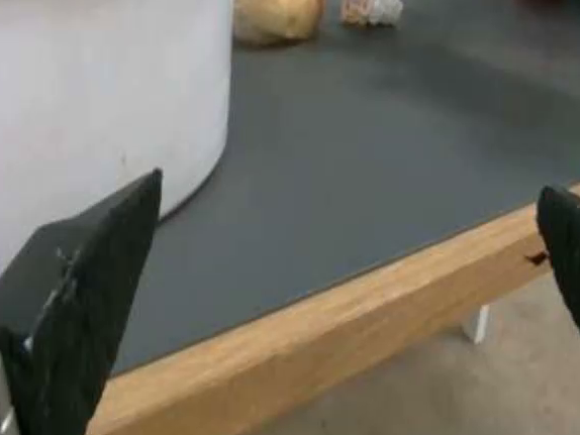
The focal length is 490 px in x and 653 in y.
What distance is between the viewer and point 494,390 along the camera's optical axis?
116.4cm

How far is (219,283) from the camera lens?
0.627 feet

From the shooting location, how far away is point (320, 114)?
0.993 feet

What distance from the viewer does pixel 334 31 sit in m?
0.435

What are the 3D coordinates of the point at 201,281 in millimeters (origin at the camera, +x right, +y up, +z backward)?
(-34, -18, -192)

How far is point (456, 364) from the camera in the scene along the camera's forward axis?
4.049 ft

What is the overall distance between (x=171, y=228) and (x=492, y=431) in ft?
3.482

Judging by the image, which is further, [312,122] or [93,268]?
[312,122]

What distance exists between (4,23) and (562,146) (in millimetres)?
260

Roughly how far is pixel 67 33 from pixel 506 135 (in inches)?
8.92

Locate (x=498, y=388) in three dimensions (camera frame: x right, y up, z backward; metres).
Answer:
(0.507, -0.310, -1.168)

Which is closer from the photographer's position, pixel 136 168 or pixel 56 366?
pixel 56 366

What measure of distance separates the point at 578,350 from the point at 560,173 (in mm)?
1190

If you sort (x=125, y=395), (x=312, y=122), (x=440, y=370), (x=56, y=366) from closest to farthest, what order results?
1. (x=56, y=366)
2. (x=125, y=395)
3. (x=312, y=122)
4. (x=440, y=370)

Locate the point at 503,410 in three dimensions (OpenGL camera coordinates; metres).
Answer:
(0.497, -0.336, -1.118)

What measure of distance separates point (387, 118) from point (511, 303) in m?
1.252

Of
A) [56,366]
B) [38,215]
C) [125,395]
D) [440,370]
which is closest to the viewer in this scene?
[56,366]

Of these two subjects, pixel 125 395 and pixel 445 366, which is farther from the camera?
pixel 445 366

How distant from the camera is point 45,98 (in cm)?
16.4

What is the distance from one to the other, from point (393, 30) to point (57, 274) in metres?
0.390

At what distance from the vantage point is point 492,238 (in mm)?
208

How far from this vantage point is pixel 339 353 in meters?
0.181

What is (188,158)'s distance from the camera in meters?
0.225
